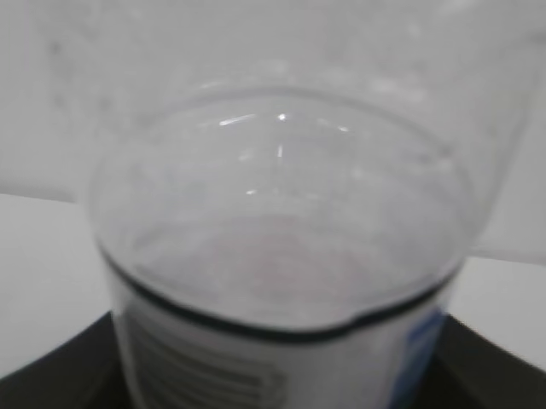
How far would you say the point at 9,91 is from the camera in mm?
421

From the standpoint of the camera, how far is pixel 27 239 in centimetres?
40.3

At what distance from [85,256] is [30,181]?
148 millimetres

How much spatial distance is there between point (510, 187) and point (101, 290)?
391 mm

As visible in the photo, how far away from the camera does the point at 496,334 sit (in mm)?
341

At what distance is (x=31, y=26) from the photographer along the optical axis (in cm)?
38.5

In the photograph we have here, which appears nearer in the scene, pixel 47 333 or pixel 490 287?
pixel 47 333

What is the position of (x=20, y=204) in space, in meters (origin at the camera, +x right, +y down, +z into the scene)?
(-0.271, 0.016, 0.449)

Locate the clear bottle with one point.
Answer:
[281,256]

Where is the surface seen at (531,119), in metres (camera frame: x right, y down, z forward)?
(0.231, -0.063, 0.380)

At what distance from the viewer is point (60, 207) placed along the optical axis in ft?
1.485

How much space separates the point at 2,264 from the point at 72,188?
0.124m

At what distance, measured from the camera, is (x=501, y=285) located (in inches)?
15.64

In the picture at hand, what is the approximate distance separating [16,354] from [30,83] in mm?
257

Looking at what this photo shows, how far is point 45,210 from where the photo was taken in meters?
0.444

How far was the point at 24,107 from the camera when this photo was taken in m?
0.428

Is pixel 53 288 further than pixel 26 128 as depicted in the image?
No
